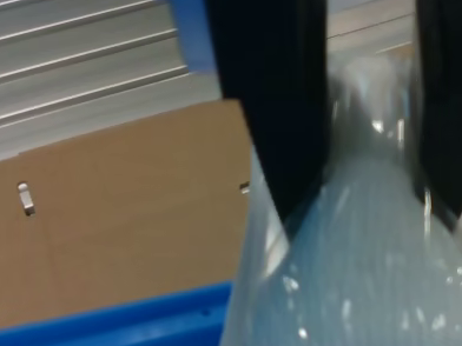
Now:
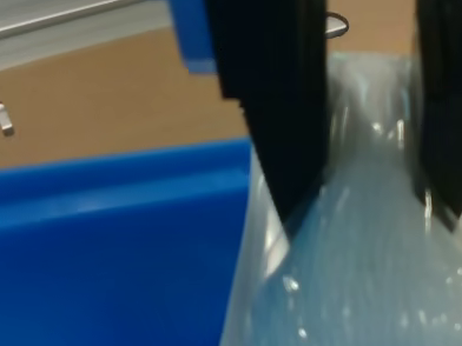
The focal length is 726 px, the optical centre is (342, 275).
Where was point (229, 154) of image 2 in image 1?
[184, 302]
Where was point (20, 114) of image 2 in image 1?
[40, 194]
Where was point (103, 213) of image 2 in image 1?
out of view
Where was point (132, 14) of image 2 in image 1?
[147, 96]
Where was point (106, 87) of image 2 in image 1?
[119, 168]
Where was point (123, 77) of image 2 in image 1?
[134, 158]
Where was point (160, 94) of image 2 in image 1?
[167, 176]
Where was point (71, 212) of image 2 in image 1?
out of view
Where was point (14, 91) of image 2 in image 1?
[37, 171]
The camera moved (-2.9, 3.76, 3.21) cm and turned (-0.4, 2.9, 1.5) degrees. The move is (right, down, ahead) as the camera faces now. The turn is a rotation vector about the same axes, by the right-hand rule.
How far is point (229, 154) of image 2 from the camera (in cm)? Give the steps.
Match in image 1: (184, 302)
Lens distortion: small
With the camera's turn undone = (184, 302) rotated by (0.4, -2.9, -1.5) degrees = (146, 302)
Disparity in y = 302 - 154 = 148 px
Pixels from centre = 302 - 275 = 27 px
Depth = (focal length * move down - pixels from centre * move ahead) / disparity = (726 * 3.76 - 27 * 3.21) / 148 = (2729.76 - 86.67) / 148 = 2643.09 / 148 = 17.9 cm
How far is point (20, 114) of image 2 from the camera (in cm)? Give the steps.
Match in image 1: (40, 194)
Lens distortion: small
With the camera's turn undone = (40, 194) rotated by (0.4, -2.9, -1.5) degrees = (-6, 196)
Disparity in y = 196 - 114 = 82 px
Pixels from centre = 196 - 275 = -79 px
Depth = (focal length * move down - pixels from centre * move ahead) / disparity = (726 * 3.76 - (-79) * 3.21) / 82 = (2729.76 - (-253.59)) / 82 = 2983.35 / 82 = 36.4 cm
